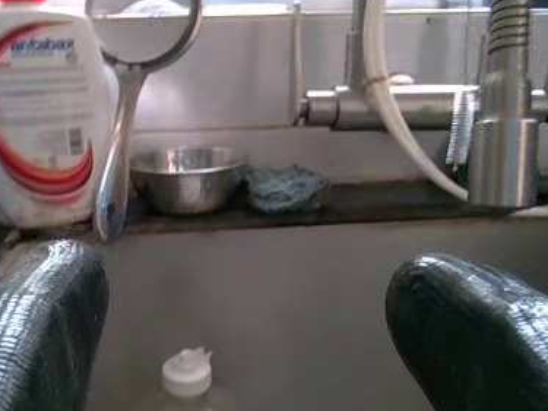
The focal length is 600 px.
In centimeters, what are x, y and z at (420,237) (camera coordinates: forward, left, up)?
(41.2, -10.0, -2.2)

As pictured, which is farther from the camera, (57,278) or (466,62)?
(466,62)

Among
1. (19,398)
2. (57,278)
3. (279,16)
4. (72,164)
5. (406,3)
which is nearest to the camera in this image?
(19,398)

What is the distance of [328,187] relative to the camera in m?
0.402

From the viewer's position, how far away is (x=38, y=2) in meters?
0.341

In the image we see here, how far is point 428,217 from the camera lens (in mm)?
405

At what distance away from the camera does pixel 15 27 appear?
32.6 cm

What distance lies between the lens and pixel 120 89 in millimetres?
376

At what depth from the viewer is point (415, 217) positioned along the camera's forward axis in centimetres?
40.5

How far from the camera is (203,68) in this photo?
416 millimetres

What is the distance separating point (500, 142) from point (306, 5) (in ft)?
1.030

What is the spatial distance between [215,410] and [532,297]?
303mm

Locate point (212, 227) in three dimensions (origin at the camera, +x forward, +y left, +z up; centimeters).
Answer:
(38.0, 4.0, -1.4)

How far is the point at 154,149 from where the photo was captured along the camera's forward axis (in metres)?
0.409

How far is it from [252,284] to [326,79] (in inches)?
6.25

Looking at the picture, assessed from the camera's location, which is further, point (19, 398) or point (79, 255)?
point (79, 255)

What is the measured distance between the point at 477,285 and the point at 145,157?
338mm

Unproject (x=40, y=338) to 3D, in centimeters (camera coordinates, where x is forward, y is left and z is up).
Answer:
(6.5, 2.7, -1.5)

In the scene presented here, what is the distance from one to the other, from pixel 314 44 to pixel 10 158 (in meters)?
0.223

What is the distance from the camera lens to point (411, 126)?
40.2 centimetres

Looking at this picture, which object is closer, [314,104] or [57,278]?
[57,278]

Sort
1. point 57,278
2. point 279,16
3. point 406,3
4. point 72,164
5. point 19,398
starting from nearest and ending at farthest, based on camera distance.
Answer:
point 19,398, point 57,278, point 72,164, point 279,16, point 406,3

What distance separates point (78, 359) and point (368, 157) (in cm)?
38.0
